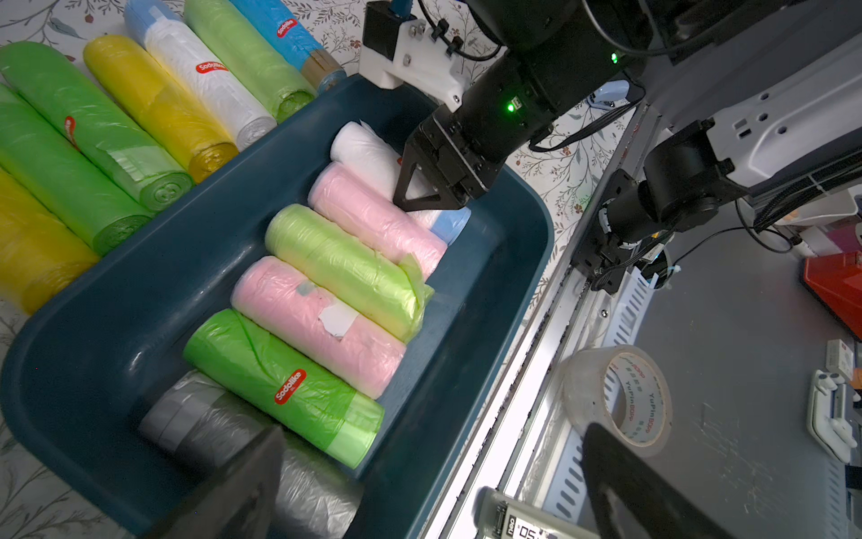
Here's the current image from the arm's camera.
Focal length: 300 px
For the TCP to aim directly at the pink roll at pixel <342, 199>, the required in-plane correction is 78 millimeters to the left and 18 millimeters up.
The pink roll at pixel <342, 199> has a depth from the camera of 270 millimeters.
The bright green roll at pixel <384, 289> is positioned to the gripper's left.
In camera coordinates, the bright green roll at pixel <384, 289> has a depth of 243 millimeters.
